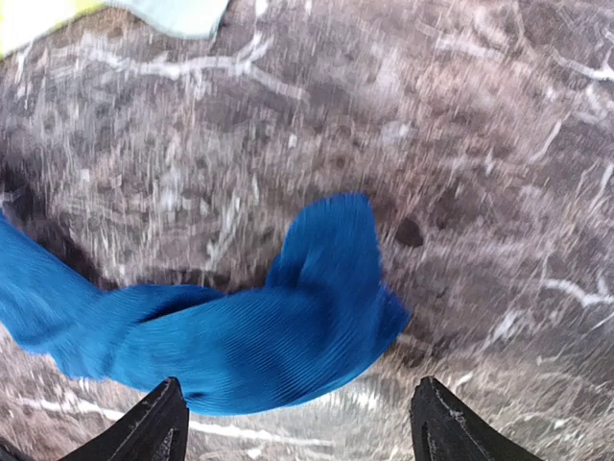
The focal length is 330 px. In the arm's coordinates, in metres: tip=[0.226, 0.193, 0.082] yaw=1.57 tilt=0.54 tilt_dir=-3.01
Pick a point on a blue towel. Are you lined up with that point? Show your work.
Blue towel: pixel (278, 345)
Spot straight below the gripper: (308, 353)
Gap right in the picture: about -0.014 m
Gap up in the picture: about 0.003 m
Picture right, in the arm's axes = (cos(yaw), sin(yaw)) = (cos(1.57), sin(1.57)) = (0.001, 1.000)
Picture up, in the arm's axes = (-sin(yaw), cos(yaw)) = (-1.000, 0.001)
Move = gap right * picture right + gap up * picture up = -0.014 * (0.001, 1.000) + 0.003 * (-1.000, 0.001) = (-0.003, -0.014) m
Target = tip + move = (0.226, 0.193) + (-0.003, -0.014) = (0.223, 0.179) m
Distance to move = sqrt((-0.003)^2 + (-0.014)^2) = 0.014 m
Lined up (within 0.02 m)? 0.014 < 0.02, so yes
